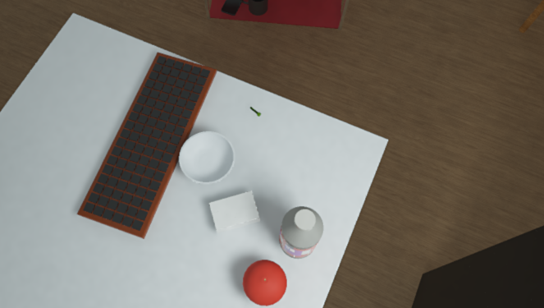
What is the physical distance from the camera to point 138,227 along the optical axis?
2.671 ft

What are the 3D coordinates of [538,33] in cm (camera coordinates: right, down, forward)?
(112.8, -51.2, 205.2)

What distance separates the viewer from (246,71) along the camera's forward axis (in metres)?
1.96

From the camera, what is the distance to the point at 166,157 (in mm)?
862

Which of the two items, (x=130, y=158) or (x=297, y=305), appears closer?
(x=297, y=305)

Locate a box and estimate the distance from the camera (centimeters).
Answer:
(234,212), 81.9 centimeters

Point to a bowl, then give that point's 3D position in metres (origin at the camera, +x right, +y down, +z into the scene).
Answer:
[207,158], at (-0.121, 0.008, 0.877)

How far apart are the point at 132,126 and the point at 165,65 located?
0.475 ft

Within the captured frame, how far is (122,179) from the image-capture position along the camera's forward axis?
2.783 ft

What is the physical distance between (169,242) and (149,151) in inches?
6.78

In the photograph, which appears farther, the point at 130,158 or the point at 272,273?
the point at 130,158

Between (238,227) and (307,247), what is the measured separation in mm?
159

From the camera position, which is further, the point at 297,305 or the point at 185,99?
the point at 185,99

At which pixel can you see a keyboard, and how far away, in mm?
(148, 145), 873 mm

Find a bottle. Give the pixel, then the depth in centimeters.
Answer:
(300, 232), 69.9 centimeters

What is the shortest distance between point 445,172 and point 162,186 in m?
1.29

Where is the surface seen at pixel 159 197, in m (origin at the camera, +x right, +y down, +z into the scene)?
(-0.202, 0.078, 0.838)

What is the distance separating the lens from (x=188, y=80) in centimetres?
92.3

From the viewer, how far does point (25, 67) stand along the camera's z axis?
1945mm

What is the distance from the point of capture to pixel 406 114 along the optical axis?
6.236 feet

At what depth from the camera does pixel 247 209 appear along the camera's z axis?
2.693 ft
